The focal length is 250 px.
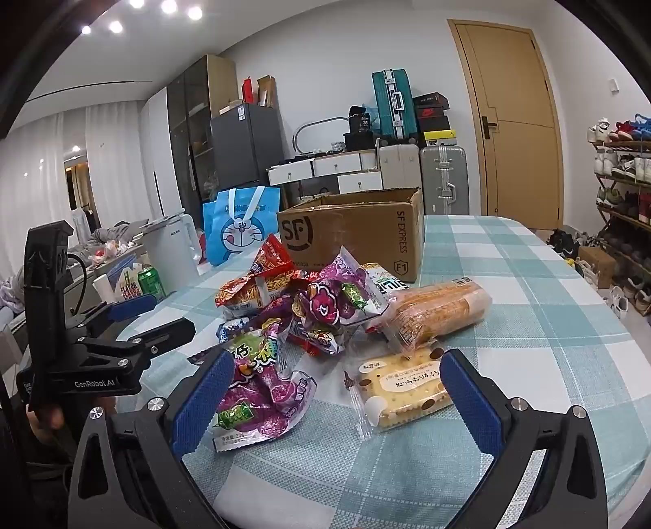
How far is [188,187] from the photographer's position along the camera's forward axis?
2.561m

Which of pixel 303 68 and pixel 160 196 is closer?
pixel 303 68

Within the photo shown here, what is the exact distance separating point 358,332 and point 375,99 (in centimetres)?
270.7

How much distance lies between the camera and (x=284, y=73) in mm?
2065

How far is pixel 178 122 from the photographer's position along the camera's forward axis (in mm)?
2192

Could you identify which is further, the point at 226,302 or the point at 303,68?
the point at 303,68

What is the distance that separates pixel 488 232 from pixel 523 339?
393 millimetres

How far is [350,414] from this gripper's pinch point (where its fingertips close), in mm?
67

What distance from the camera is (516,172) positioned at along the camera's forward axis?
1.956 meters

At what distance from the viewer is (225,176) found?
220.4 centimetres

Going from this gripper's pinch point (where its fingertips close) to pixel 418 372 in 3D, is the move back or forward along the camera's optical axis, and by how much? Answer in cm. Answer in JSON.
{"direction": "forward", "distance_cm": 4.0}

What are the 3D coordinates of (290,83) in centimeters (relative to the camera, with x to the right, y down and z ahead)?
(-52.5, -222.3, 210.6)

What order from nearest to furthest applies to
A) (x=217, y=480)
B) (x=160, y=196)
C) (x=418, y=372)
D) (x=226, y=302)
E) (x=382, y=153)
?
(x=217, y=480), (x=418, y=372), (x=226, y=302), (x=382, y=153), (x=160, y=196)

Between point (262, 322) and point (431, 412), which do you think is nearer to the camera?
point (431, 412)

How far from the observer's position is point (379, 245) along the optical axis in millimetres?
325

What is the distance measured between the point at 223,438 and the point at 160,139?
3839 millimetres

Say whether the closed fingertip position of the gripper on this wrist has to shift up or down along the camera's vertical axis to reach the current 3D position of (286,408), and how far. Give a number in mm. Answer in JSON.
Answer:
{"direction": "down", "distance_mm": 49}

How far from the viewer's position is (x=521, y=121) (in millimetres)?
1703

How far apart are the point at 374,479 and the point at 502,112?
3.128m

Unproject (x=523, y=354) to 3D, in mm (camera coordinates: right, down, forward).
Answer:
(168, 66, 172)

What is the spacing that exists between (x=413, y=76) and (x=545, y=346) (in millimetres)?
3163

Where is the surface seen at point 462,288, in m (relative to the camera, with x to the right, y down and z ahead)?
(0.120, 0.007, 0.218)

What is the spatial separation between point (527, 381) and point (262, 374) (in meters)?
0.203

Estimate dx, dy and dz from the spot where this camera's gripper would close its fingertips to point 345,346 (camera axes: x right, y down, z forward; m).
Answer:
(0.006, 0.025, 0.104)

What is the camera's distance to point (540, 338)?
18.0 cm

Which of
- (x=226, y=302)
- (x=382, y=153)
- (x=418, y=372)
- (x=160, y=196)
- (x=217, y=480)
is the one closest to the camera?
(x=217, y=480)

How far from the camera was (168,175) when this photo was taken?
256.1cm
